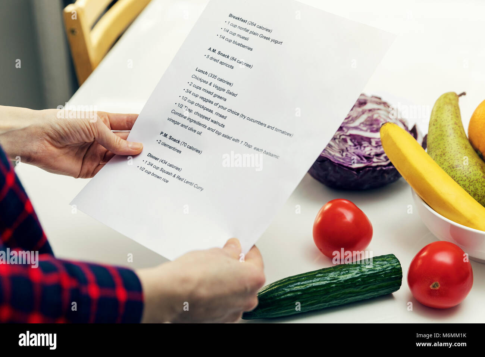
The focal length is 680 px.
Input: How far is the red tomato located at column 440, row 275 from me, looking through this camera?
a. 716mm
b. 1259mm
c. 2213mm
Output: a
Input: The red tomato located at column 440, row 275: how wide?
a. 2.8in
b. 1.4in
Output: a
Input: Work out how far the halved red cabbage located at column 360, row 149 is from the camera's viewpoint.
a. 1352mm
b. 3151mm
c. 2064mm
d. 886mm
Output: d
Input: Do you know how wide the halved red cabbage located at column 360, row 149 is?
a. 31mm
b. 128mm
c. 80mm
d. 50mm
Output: b
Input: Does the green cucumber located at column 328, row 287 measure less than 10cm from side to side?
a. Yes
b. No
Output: a
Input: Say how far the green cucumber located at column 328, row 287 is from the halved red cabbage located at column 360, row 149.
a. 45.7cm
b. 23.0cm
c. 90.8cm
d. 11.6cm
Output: b
